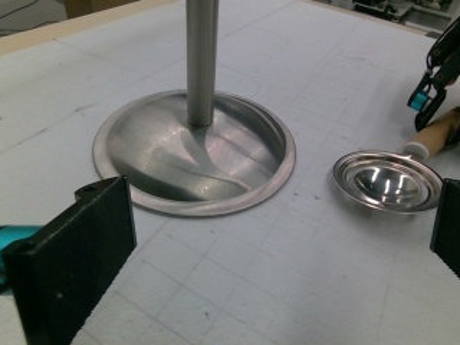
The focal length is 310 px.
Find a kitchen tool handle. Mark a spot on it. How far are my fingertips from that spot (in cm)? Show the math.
Where the fingertips would meet: at (278, 193), depth ≈ 11.4 cm
Kitchen tool handle: at (427, 141), depth ≈ 25.0 cm
Forward = object depth − fingertip depth = 25.0 − 11.4 = 13.6 cm
Right of the fingertips ≈ 13.2 cm
Down from the fingertips ≈ -3.2 cm
Distance = √(forward² + right² + down²) = √(13.6² + 13.2² + (-3.2)²) = 19.2 cm
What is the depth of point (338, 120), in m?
0.288
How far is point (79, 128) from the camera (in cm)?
23.2
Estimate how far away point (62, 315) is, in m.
0.061
